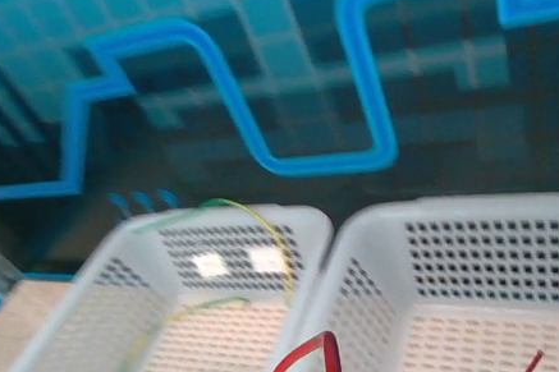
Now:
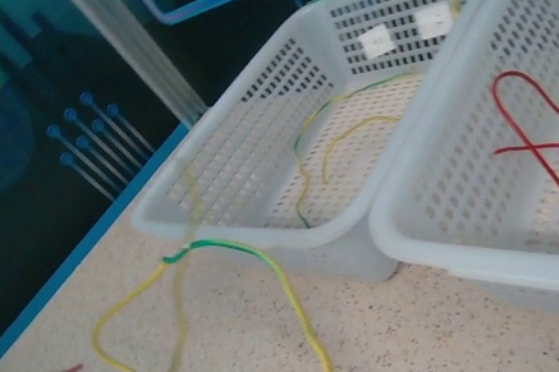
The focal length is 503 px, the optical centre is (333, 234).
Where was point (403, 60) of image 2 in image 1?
[237, 285]
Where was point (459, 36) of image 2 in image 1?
[286, 350]
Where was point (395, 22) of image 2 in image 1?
[228, 252]
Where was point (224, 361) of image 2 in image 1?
out of view
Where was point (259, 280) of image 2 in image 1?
out of view
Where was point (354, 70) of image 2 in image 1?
[186, 284]
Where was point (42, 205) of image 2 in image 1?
out of view
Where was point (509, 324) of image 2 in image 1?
out of view
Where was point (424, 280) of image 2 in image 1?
out of view
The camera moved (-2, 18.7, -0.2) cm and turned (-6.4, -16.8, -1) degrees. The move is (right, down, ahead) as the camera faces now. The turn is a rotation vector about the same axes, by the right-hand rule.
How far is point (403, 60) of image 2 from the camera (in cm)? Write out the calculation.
In image 1: (237, 285)
Lens distortion: small
Corrected for the turn = (237, 285) rotated by (6.4, 16.8, 1) degrees = (386, 228)
Disparity in y = 228 − 60 = 168 px
Pixels from centre = 228 − 234 = -6 px
Depth = (focal length × move down − pixels from centre × move ahead) / disparity = (503 × 18.7 − (-6) × (-0.2)) / 168 = (9406.1 − 1.2) / 168 = 9404.9 / 168 = 56.0 cm
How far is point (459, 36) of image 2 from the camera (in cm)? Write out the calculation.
In image 1: (286, 350)
Lens distortion: small
Corrected for the turn = (286, 350) rotated by (6.4, 16.8, 1) degrees = (433, 293)
Disparity in y = 293 − 36 = 257 px
Pixels from centre = 293 − 234 = 59 px
Depth = (focal length × move down − pixels from centre × move ahead) / disparity = (503 × 18.7 − 59 × (-0.2)) / 257 = (9406.1 − (-11.8)) / 257 = 9417.9 / 257 = 36.6 cm
